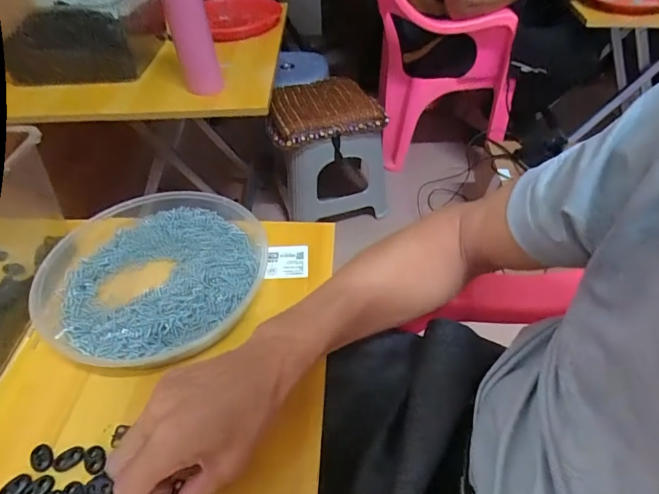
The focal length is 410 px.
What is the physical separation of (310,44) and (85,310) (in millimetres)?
1641

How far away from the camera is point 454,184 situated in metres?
1.279

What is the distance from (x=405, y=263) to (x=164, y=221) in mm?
297

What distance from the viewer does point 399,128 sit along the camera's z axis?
1310mm

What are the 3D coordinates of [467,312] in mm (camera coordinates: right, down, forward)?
(151, 72, 449)

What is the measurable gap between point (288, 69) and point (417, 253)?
3.788ft

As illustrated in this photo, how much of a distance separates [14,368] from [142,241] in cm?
17.2

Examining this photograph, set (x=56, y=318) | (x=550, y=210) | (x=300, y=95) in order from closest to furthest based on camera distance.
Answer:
(x=550, y=210)
(x=56, y=318)
(x=300, y=95)

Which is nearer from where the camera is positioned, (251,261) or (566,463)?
(566,463)

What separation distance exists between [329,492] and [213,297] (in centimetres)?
20.9

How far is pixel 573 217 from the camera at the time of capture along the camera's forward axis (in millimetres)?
276

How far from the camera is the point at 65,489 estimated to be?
1.026 ft

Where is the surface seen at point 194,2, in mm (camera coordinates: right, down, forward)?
(-223, -404, 681)

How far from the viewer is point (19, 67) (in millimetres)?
846

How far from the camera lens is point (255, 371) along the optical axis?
297mm

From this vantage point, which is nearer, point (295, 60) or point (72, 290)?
point (72, 290)

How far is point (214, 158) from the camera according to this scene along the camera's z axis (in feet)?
4.184

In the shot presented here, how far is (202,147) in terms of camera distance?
1.242 meters

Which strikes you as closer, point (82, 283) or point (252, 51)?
point (82, 283)

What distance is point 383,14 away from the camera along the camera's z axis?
1130 millimetres

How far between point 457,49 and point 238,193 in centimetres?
79.1

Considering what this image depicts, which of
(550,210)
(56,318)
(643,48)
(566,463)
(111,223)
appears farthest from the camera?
(643,48)

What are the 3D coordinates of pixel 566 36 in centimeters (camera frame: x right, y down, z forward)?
(67.9, -60.3, 118.3)
